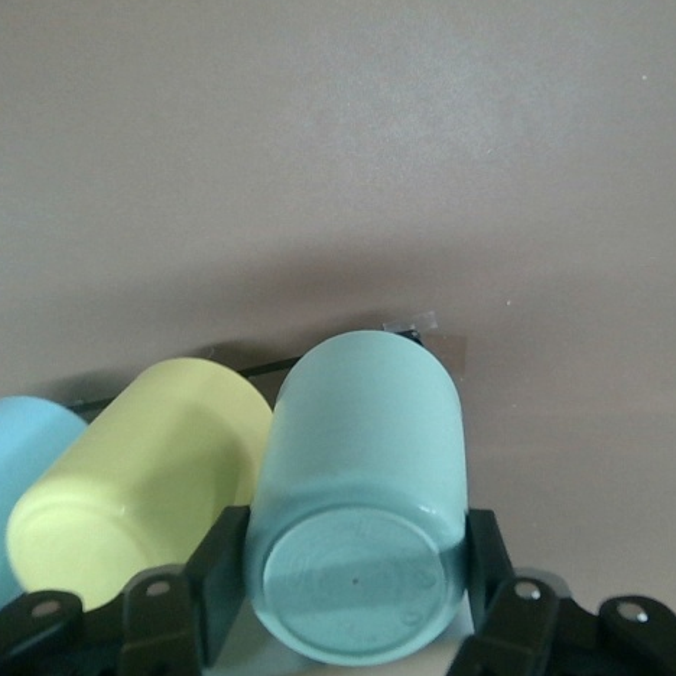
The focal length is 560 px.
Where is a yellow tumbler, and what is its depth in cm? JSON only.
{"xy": [127, 503], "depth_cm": 16.4}
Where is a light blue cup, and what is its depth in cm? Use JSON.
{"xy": [356, 562], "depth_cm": 13.4}
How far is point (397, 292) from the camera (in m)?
0.313
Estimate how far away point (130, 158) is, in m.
0.290
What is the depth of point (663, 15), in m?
0.284
